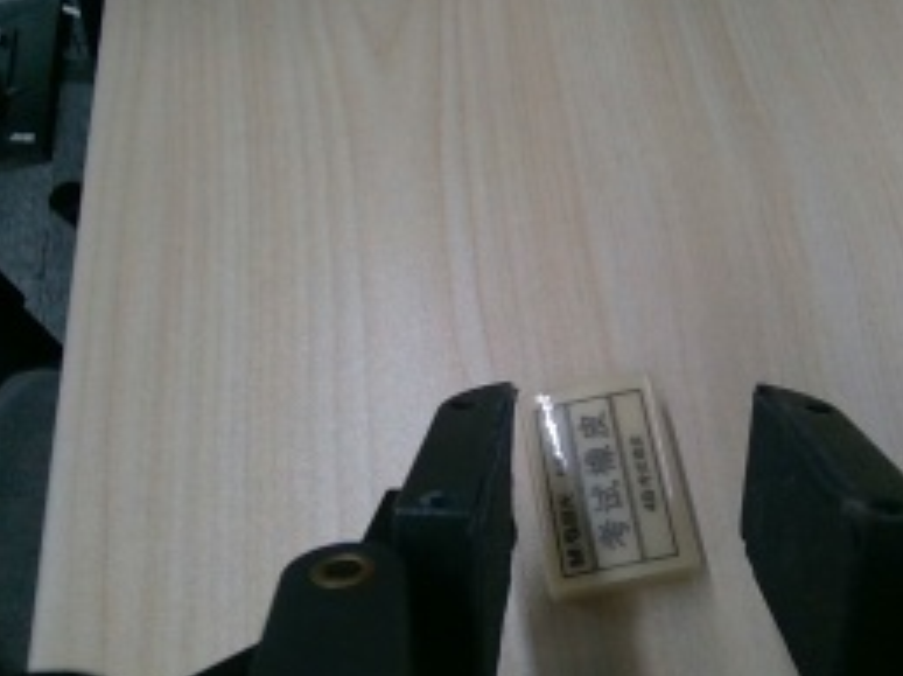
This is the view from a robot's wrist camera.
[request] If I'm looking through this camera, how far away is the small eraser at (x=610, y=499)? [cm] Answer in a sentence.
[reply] Seen from the camera, the small eraser at (x=610, y=499) lies at a depth of 11.7cm.
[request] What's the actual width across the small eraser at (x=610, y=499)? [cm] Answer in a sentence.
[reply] The real-world width of the small eraser at (x=610, y=499) is close to 2.2cm.
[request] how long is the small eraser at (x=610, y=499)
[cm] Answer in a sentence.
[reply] From one end to the other, the small eraser at (x=610, y=499) is roughly 3.2cm.
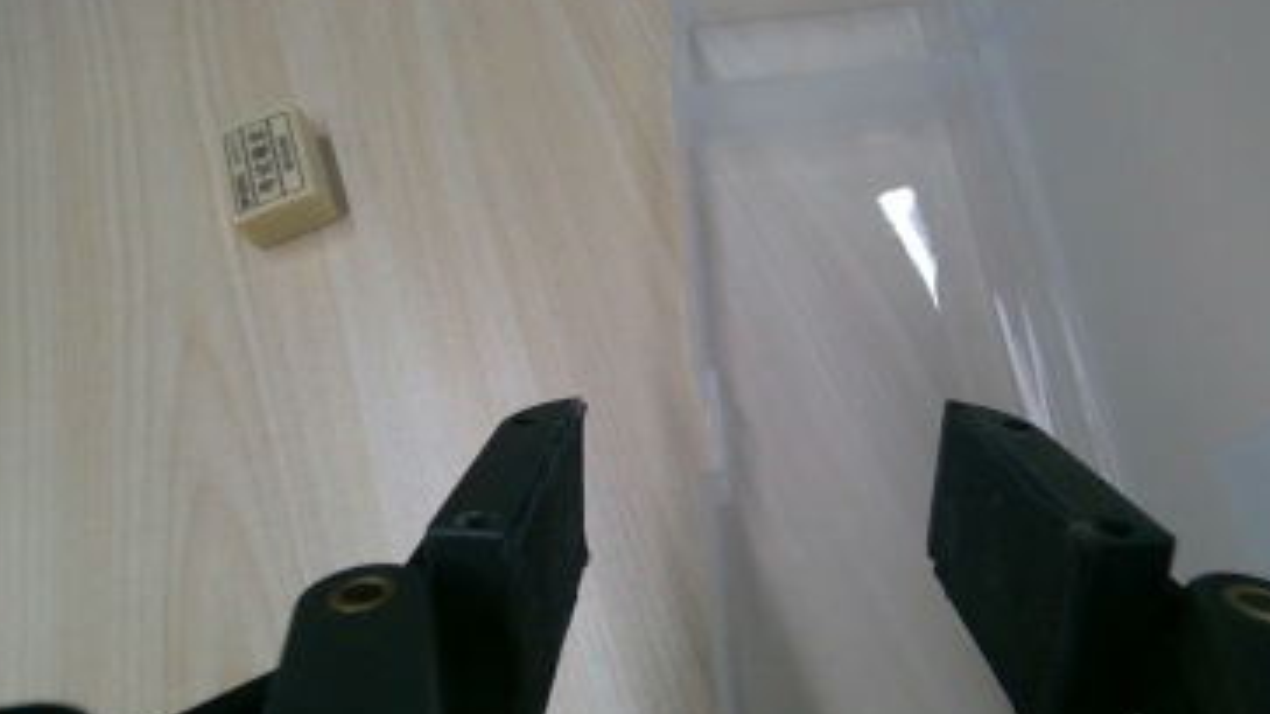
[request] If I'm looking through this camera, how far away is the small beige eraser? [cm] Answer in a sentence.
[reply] Seen from the camera, the small beige eraser lies at a depth of 18.8cm.
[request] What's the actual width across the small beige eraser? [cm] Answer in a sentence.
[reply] The real-world width of the small beige eraser is close to 2.3cm.
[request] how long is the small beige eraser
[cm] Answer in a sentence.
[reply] From one end to the other, the small beige eraser is roughly 3.3cm.
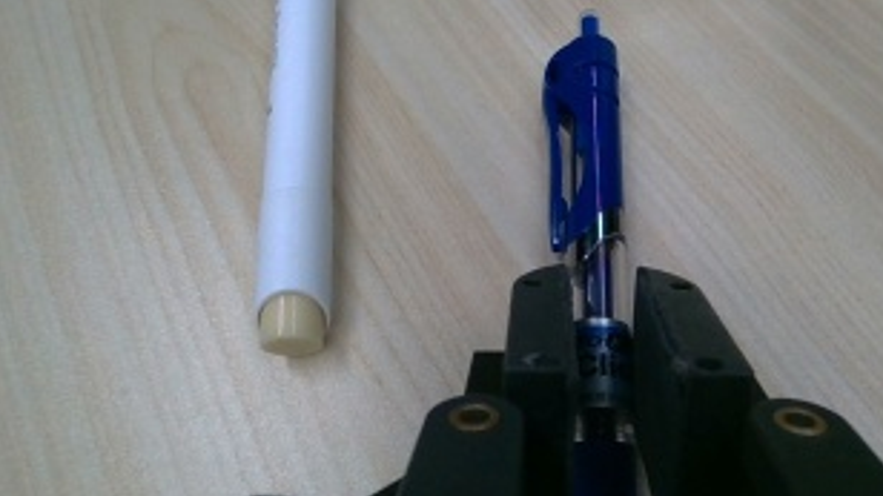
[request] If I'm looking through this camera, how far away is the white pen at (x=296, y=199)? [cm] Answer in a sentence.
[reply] Seen from the camera, the white pen at (x=296, y=199) lies at a depth of 11.5cm.
